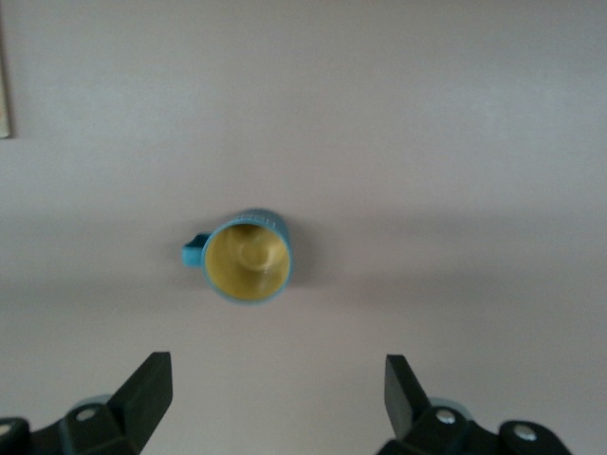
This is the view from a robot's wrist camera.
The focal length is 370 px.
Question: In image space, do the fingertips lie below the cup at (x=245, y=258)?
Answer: Yes.

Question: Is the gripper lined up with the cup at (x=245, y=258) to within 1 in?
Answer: No

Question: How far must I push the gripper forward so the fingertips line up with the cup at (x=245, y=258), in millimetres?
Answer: 276 mm.

